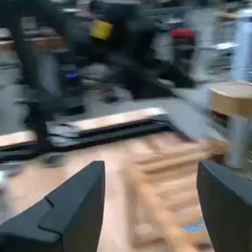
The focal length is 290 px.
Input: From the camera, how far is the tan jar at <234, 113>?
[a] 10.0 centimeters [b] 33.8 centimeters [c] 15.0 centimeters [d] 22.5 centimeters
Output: b
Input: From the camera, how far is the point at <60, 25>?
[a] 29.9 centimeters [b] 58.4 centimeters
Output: b
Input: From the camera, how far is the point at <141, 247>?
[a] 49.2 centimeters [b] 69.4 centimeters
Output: a
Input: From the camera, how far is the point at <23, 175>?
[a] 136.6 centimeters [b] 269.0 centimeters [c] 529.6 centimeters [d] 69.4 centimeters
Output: d
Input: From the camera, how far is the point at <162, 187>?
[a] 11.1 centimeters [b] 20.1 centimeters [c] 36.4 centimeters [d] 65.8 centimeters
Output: c
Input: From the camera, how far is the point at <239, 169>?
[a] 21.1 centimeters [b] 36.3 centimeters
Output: b
